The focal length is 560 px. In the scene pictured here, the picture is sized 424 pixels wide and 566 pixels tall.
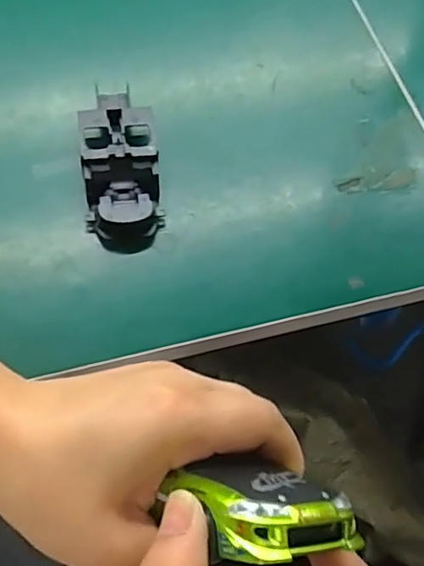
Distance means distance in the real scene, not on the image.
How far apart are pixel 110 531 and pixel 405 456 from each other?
901mm

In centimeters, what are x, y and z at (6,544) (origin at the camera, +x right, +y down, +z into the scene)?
(-15.0, 19.1, 38.6)

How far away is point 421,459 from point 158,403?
2.924ft

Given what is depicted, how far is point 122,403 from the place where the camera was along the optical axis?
0.637 feet

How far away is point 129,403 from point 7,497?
0.057 meters

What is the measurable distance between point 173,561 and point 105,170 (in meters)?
0.220

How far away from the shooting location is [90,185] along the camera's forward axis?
1.029 ft

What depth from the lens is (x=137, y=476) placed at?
7.29 inches

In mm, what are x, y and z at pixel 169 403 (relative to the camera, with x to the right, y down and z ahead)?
(-15, 42, 191)

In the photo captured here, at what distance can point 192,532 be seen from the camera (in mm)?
163

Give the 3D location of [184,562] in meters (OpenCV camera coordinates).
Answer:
(-0.008, 0.082, 0.157)

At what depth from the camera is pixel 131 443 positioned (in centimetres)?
18.5

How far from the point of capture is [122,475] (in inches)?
7.21

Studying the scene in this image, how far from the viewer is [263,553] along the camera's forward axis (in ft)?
0.515

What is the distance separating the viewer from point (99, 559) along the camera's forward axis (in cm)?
18.3

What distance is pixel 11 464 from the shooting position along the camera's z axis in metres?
0.190
